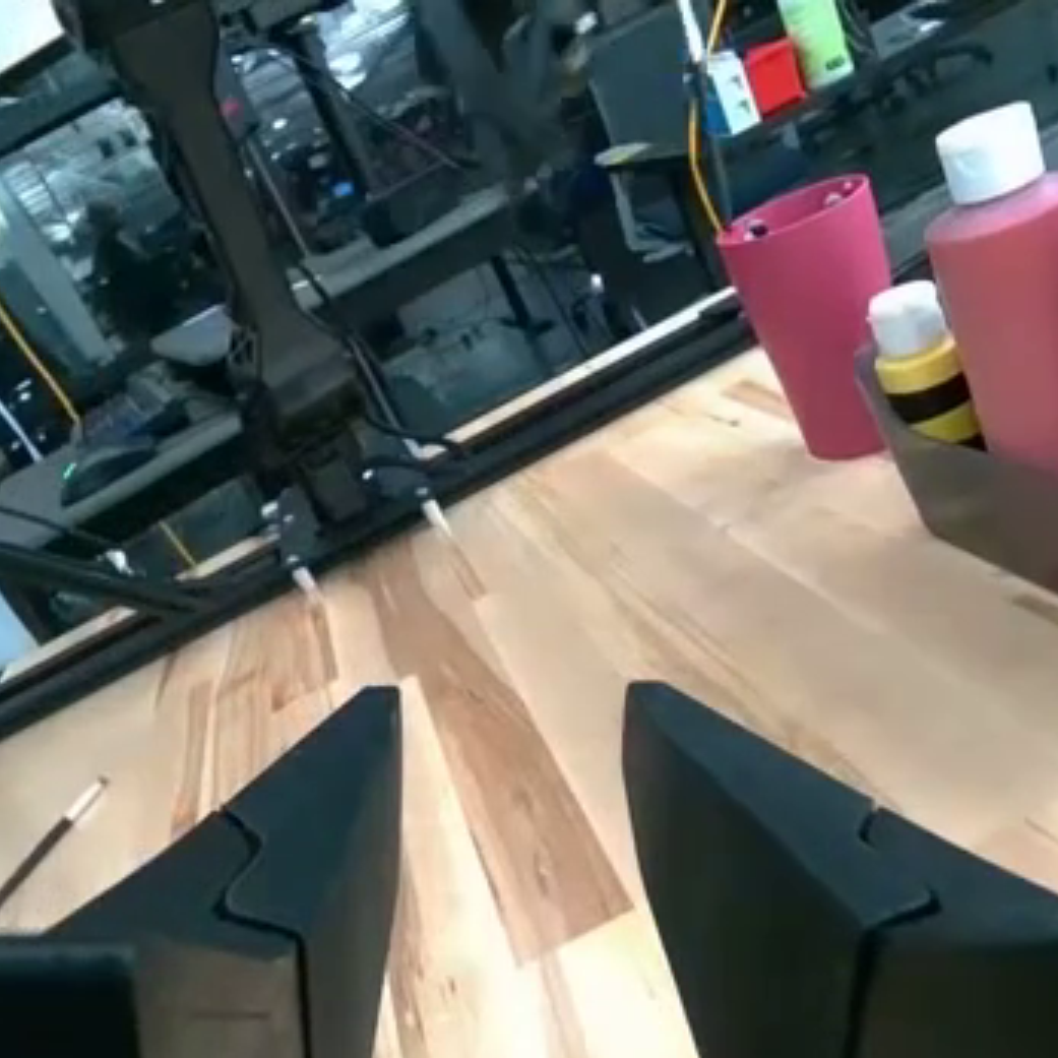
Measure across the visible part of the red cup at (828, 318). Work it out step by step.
Real size: about 14.4 cm
Edge pixels: (786, 193), (872, 450)
Size in pixels = sqrt((872 - 786)^2 + (450 - 193)^2) = 271 px
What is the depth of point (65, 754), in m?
0.679
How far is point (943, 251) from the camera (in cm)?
33.2
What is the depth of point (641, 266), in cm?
341.8
